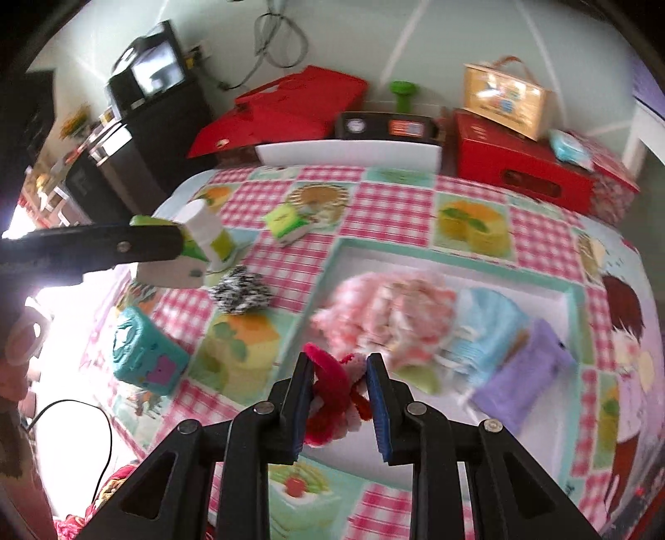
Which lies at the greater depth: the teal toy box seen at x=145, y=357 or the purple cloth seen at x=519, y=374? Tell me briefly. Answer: The teal toy box is the more distant one.
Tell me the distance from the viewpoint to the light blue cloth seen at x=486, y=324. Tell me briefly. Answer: It's roughly 195 mm from the lens.
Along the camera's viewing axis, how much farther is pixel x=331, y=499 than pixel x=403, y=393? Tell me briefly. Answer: Depth difference is 80 mm.
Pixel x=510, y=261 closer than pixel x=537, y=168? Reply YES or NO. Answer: YES.
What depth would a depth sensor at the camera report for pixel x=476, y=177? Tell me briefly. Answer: Roughly 405 mm.
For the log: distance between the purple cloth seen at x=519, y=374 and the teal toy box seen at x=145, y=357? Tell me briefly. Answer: Best guess: 358 mm.
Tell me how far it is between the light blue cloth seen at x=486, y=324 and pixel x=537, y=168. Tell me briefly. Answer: Roughly 400 mm.
